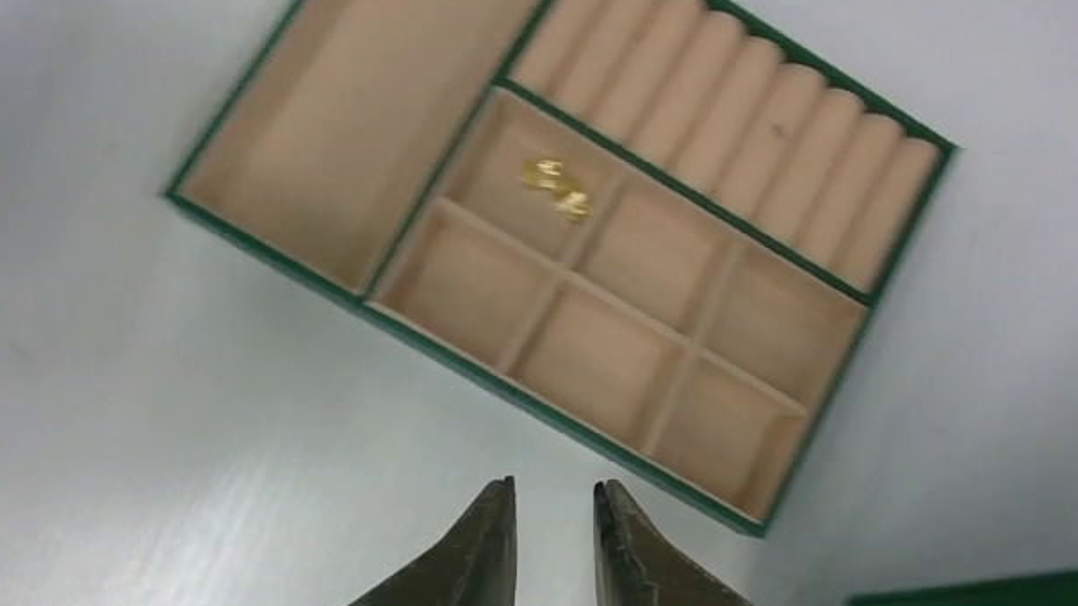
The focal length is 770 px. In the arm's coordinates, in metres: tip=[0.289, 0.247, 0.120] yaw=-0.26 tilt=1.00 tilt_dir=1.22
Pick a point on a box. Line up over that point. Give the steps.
Box: at (546, 163)
Going straight down, the gripper lands at: (511, 492)
Error right in the image ≈ 0.011 m
Error up in the image ≈ 0.111 m
Image right, in the arm's axes = (cos(yaw), sin(yaw)) = (cos(-0.26), sin(-0.26)) = (0.966, -0.257)
Image up, in the arm's axes = (-sin(yaw), cos(yaw)) = (0.257, 0.966)
Move = error right * image right + error up * image up = 0.011 * (0.966, -0.257) + 0.111 * (0.257, 0.966) = (0.039, 0.104) m
Target = tip + move = (0.289, 0.247) + (0.039, 0.104) = (0.328, 0.351) m
Distance to move = sqrt(0.039^2 + 0.104^2) = 0.111 m
Lined up already (within 0.02 m)? 0.111 >= 0.02, so no
